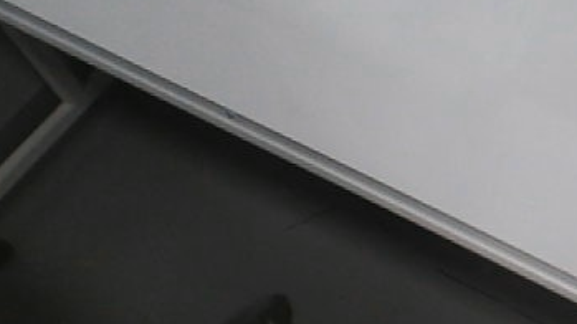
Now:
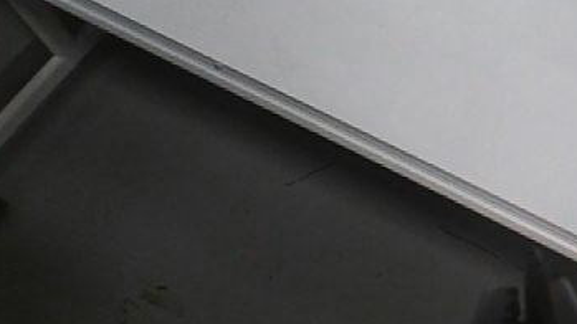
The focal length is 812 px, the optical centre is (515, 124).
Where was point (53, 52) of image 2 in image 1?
[62, 98]
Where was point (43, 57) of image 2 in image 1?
[52, 103]
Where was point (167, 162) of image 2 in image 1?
[171, 206]
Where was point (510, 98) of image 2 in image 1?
[510, 145]
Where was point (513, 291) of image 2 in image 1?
on the gripper
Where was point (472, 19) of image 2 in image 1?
[474, 71]
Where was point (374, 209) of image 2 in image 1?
[374, 252]
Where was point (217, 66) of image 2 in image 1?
[231, 115]
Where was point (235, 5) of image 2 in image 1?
[250, 57]
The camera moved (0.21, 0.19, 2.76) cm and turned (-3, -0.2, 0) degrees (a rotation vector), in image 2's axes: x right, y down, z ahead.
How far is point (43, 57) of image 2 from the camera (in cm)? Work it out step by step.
In image 1: (52, 103)
Lens distortion: small
Corrected for the turn = (52, 103) rotated by (3, 0.2, 0) degrees = (54, 60)
Shift in x = 54 - 43 = 11 px
Pixels from centre = 54 - 515 = -461 px
Depth = (focal length * move right - pixels from centre * move ahead) / shift = (812 * 0.21 - (-461) * 2.76) / 11 = (170.52 - (-1272.36)) / 11 = 1442.88 / 11 = 131.2 cm
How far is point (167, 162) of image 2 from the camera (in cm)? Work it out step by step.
In image 1: (171, 206)
Lens distortion: small
Corrected for the turn = (171, 206) rotated by (3, 0.2, 0) degrees = (176, 163)
Shift in x = 176 - 167 = 9 px, too small to triangulate
Depth by eye ≈ 130.0 cm
